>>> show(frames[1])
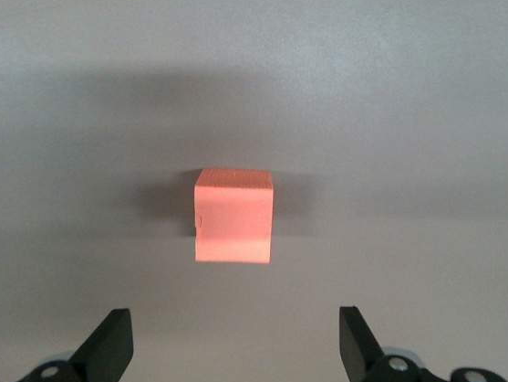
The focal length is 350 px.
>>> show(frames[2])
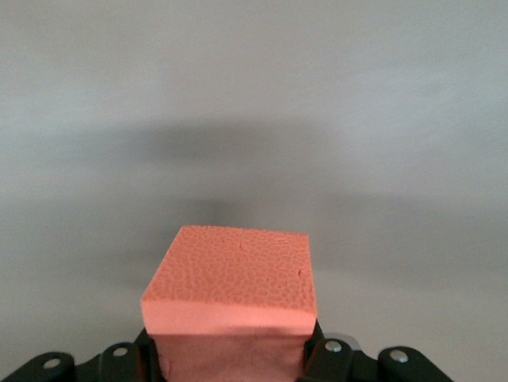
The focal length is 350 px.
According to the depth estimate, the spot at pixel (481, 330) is 28 centimetres from the camera.
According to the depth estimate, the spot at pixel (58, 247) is 32 centimetres from the camera.
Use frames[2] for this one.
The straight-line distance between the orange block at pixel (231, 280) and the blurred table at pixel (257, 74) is 18 centimetres.
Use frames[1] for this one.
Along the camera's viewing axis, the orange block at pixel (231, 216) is 27 centimetres out.
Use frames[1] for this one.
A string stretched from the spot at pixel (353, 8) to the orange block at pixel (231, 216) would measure 19 centimetres.
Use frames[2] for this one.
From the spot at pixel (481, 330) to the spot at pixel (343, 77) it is 23 centimetres.
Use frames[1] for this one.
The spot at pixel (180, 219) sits 33 centimetres from the camera.
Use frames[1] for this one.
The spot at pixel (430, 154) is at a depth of 31 centimetres.
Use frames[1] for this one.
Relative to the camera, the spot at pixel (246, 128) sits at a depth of 31 centimetres.
